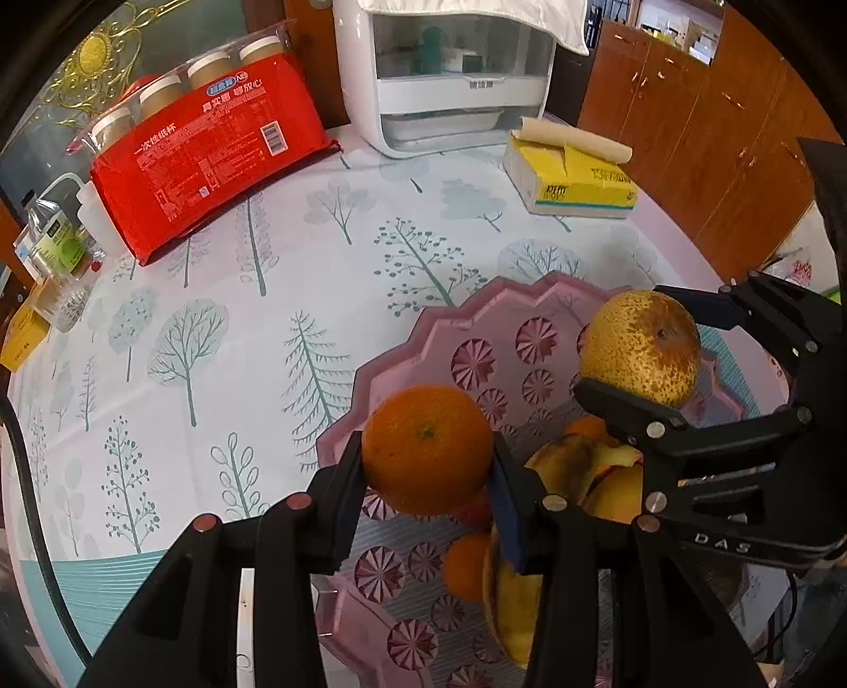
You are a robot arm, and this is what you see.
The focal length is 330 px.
If the red package were put where the yellow pear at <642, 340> is and the yellow pear where the red package is, would the yellow pear be moving toward the camera?
=> no
A graduated filter darkens the photo progressively toward its top edge. Which of the orange at <427, 445> or the yellow pear gets darkened more?
=> the yellow pear
To pan the camera from the yellow pear toward the orange at <427, 445>, which way should it not turn, right or left?
=> right
Taking max over x of the image's centre point and the red package, which would be picked, the object or the centre?
=> the centre
Does moving the red package rightward, as the camera sees it, eat into the gap between it and the yellow pear?
=> yes
For which would a laser rangefinder at the camera measure a longer light flight time: the orange at <427, 445> or the red package?
=> the red package
